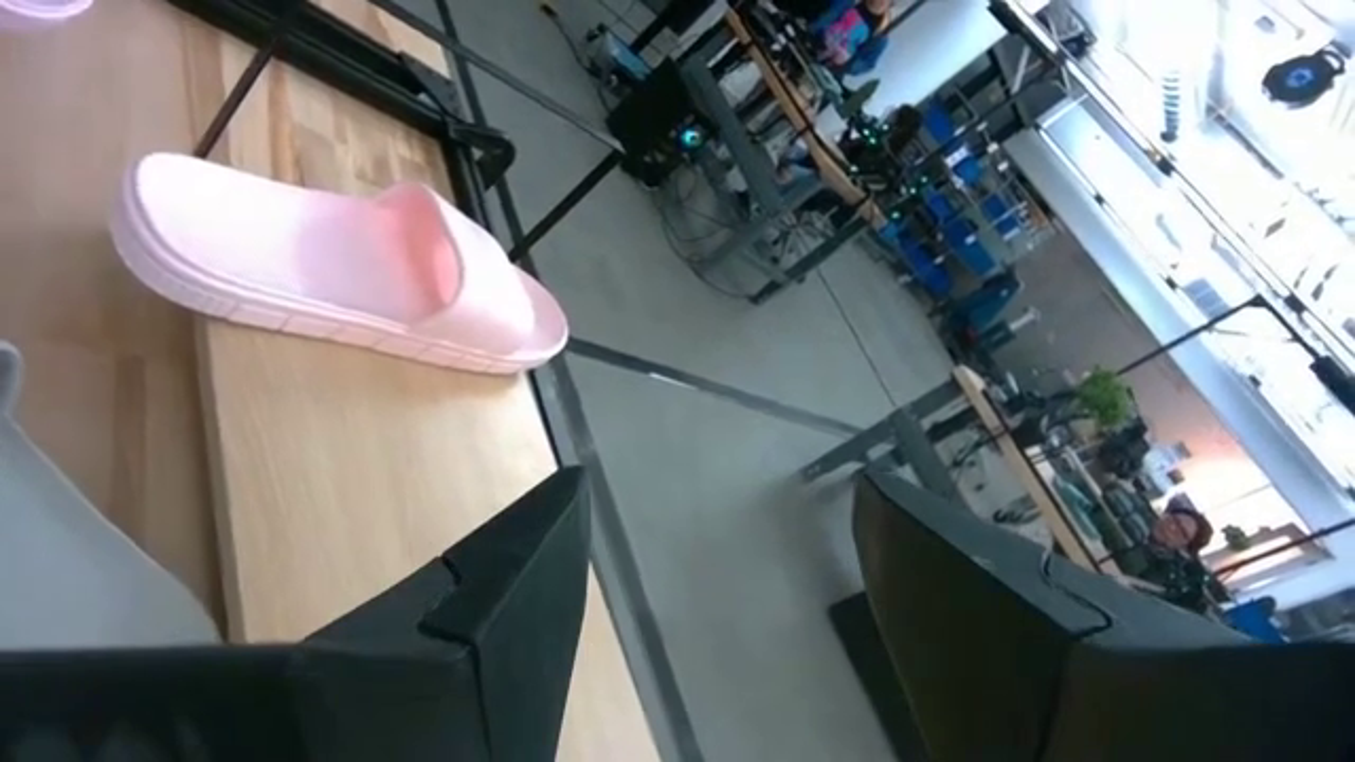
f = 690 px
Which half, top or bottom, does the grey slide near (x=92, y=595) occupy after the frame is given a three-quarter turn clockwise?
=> Bottom
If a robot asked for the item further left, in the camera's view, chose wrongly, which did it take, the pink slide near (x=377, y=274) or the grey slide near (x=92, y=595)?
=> The pink slide
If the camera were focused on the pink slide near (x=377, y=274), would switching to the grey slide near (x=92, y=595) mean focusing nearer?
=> Yes
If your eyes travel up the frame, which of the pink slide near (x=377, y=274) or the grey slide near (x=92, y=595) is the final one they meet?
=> The pink slide
